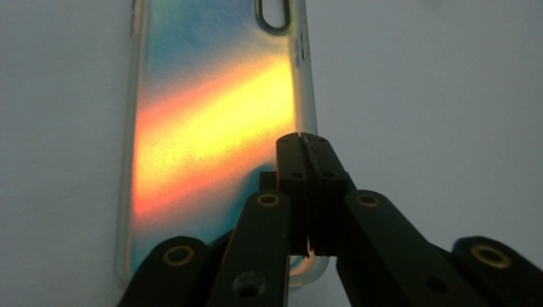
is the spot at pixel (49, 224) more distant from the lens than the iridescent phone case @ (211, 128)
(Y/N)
N
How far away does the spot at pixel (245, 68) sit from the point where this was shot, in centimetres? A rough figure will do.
13
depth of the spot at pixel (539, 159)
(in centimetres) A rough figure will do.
19
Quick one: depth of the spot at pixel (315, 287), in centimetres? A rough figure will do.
11
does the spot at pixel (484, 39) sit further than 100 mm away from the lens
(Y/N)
Y
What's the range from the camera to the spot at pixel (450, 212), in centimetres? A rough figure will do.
15
